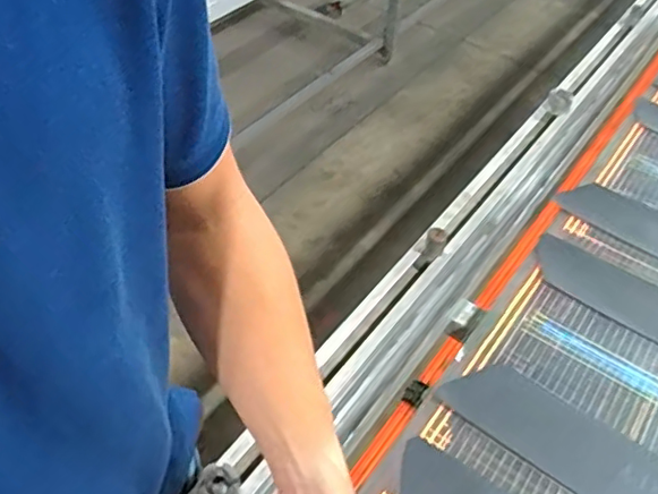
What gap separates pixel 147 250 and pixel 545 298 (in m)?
0.62

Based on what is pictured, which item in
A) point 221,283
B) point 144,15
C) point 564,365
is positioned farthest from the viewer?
point 564,365

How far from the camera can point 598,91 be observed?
1.18 metres

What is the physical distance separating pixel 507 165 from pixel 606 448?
0.51 metres

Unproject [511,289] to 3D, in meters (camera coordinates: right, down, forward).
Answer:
(0.244, 0.057, 0.844)

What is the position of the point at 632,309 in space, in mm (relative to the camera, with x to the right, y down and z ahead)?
(388, 80, 801)

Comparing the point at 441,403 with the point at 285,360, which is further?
the point at 441,403

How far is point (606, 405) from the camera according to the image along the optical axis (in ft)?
2.31

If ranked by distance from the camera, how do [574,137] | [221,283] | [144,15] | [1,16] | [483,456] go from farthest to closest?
[574,137] > [483,456] > [221,283] > [144,15] > [1,16]

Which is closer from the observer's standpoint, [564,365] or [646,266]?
[564,365]

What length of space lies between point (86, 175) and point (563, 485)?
57.6 centimetres

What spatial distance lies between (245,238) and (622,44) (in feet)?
3.97

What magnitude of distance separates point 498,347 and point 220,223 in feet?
1.48

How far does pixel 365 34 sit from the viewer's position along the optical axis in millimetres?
2819

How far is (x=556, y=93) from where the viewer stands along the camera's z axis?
1059mm

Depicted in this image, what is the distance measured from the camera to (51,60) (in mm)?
233

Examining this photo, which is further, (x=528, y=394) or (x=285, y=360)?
(x=528, y=394)

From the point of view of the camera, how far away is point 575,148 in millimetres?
1037

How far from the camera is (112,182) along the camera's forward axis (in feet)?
0.93

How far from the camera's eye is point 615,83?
123.4 centimetres

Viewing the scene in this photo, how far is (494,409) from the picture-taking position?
700 millimetres

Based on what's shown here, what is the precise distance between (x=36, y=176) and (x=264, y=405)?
29.2cm

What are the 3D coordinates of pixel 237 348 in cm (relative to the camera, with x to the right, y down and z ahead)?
(-6.8, 7.5, 47.3)
